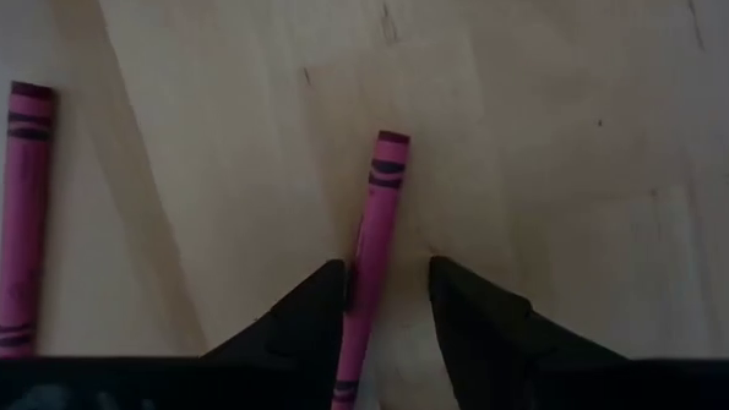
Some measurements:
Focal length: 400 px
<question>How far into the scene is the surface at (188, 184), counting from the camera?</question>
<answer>I'd estimate 10.9cm.</answer>
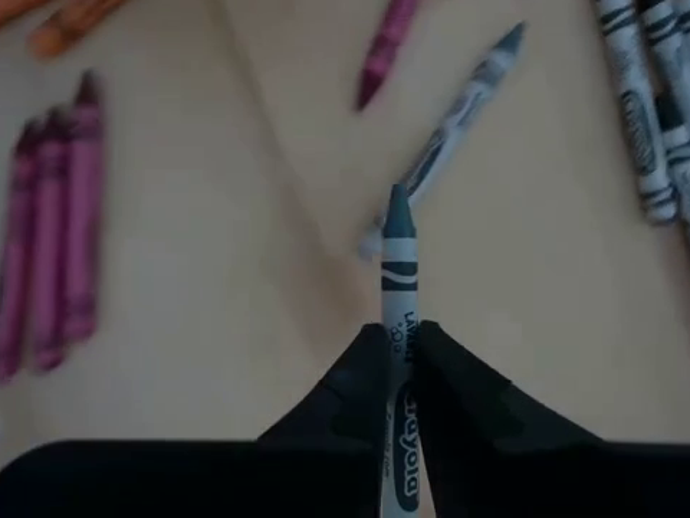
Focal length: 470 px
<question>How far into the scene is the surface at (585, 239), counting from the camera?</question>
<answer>I'd estimate 16.6cm.</answer>
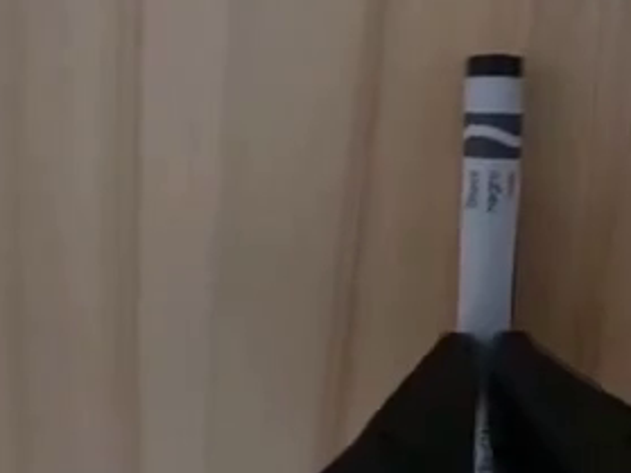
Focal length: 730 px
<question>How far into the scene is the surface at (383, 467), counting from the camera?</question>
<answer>I'd estimate 6.5cm.</answer>
